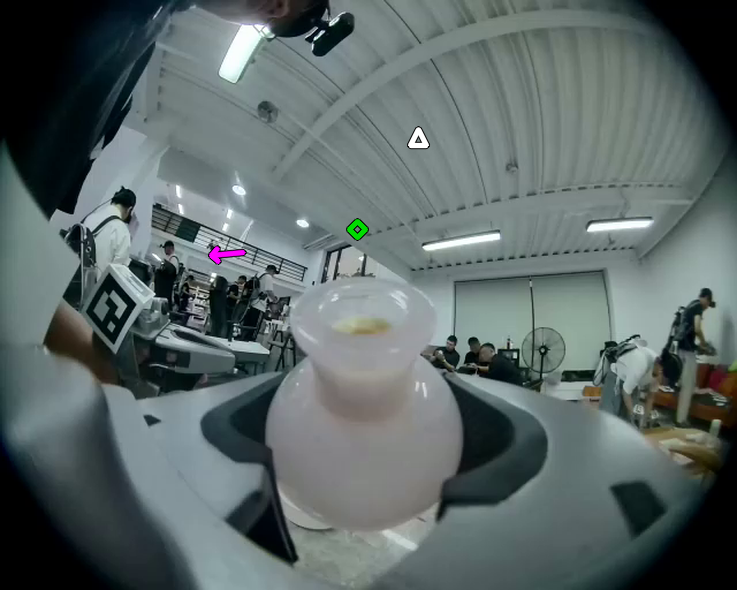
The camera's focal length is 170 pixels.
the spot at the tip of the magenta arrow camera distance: 520 cm
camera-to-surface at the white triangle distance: 128 cm
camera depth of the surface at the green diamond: 298 cm
